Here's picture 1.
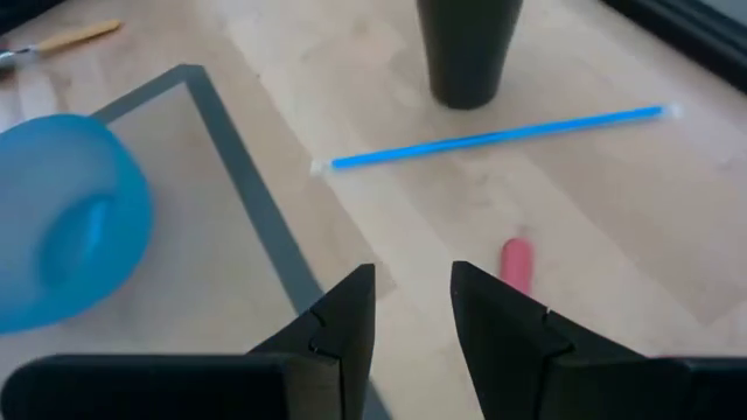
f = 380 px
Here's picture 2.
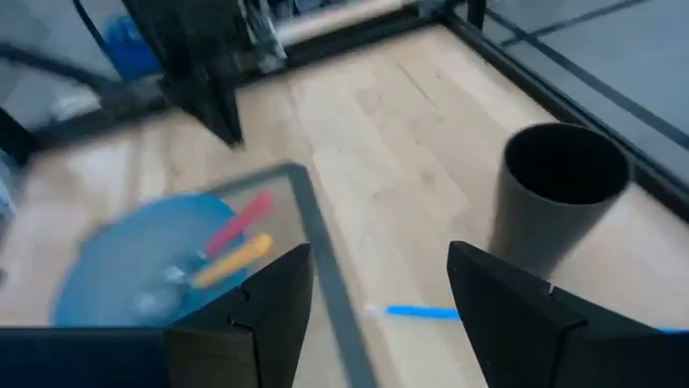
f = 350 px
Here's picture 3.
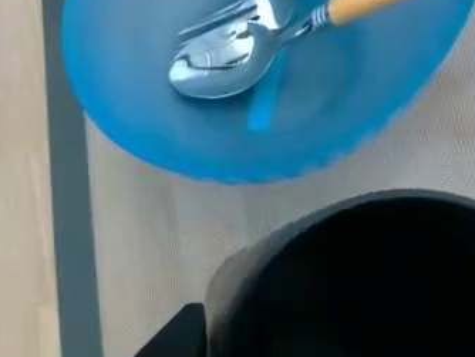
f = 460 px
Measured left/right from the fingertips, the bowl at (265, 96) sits 0.033 m to the right.
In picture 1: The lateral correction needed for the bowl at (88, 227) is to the left.
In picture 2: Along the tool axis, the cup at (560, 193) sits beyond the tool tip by 0.168 m.
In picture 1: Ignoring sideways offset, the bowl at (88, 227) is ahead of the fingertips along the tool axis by 0.212 m.
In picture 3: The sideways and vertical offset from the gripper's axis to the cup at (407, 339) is 0.054 m to the right and 0.016 m down.
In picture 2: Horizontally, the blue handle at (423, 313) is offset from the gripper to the right.
